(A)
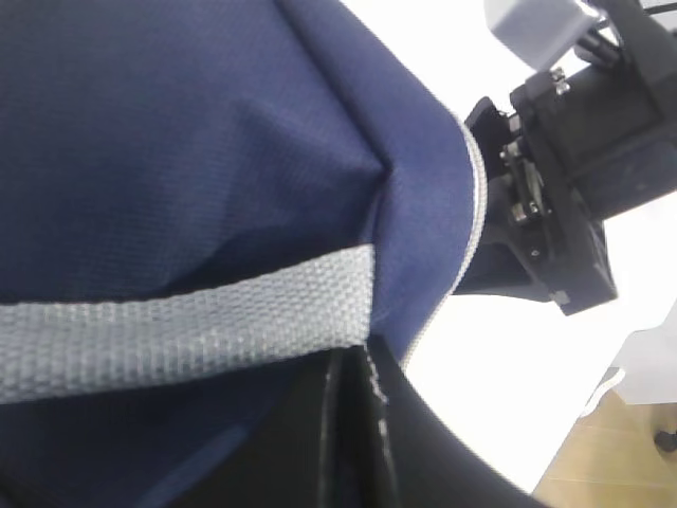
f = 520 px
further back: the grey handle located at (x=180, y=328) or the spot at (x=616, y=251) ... The spot at (x=616, y=251).
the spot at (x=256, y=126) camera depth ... 11.0 cm.
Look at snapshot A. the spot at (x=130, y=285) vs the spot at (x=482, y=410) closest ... The spot at (x=130, y=285).
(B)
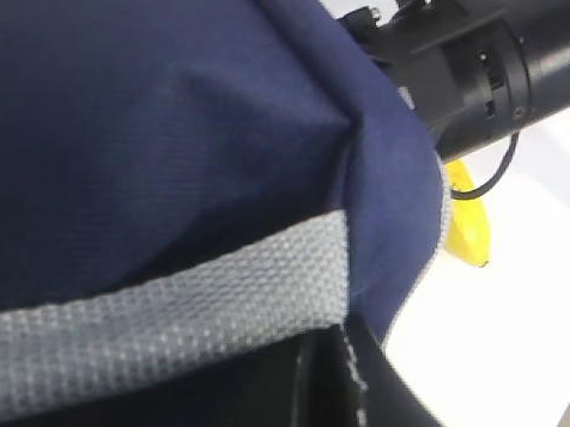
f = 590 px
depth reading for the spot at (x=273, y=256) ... 10.2 cm.
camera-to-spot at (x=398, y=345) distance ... 35.2 cm.
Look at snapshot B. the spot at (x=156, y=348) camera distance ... 9.6 cm.
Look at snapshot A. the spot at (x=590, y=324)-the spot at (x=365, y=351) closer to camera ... The spot at (x=365, y=351).
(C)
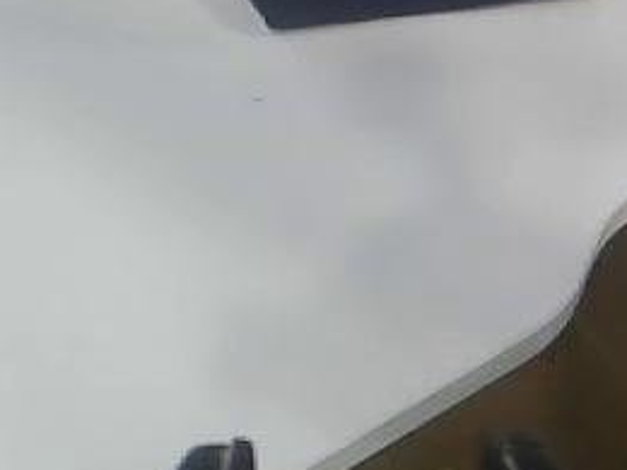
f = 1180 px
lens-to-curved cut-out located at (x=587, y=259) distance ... 39.6 cm.
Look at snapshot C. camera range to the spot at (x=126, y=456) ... 35.8 cm.
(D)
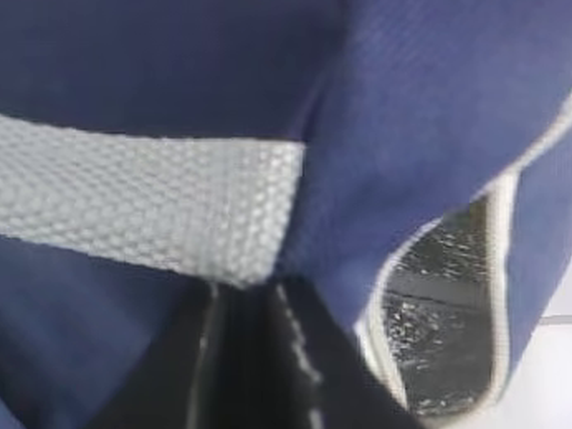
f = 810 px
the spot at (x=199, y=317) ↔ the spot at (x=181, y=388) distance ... 1.5 cm.
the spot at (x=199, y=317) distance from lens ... 10.1 cm.
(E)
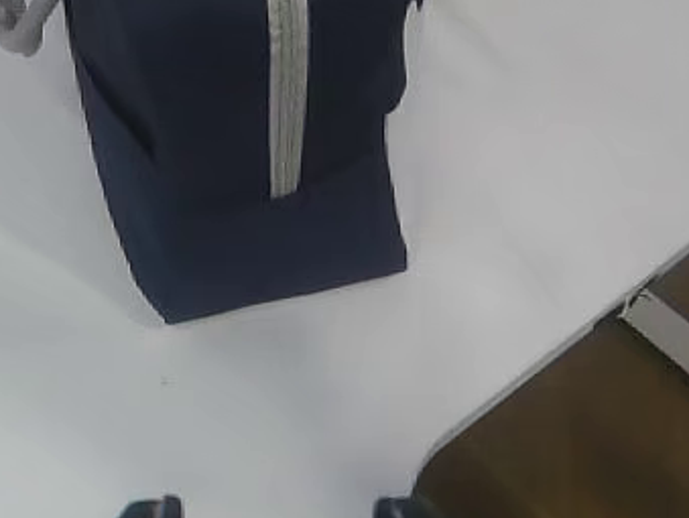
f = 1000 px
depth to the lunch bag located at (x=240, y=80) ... 39.0 cm.
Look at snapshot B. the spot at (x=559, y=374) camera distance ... 39.6 cm.
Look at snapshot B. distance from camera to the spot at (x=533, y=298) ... 40.9 cm.
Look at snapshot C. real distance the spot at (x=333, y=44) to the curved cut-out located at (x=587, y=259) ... 13.4 cm.
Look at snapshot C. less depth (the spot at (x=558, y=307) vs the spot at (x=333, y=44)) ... The spot at (x=558, y=307).
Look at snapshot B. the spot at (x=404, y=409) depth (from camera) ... 8.1 cm.
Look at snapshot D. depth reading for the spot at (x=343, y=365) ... 9.3 cm.
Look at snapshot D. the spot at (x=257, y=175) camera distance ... 10.1 cm.
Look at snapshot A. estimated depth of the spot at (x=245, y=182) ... 11.0 cm.
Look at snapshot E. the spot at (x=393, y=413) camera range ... 49.7 cm.
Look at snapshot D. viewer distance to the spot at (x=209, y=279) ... 10.3 cm.
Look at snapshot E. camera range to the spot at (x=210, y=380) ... 50.4 cm.
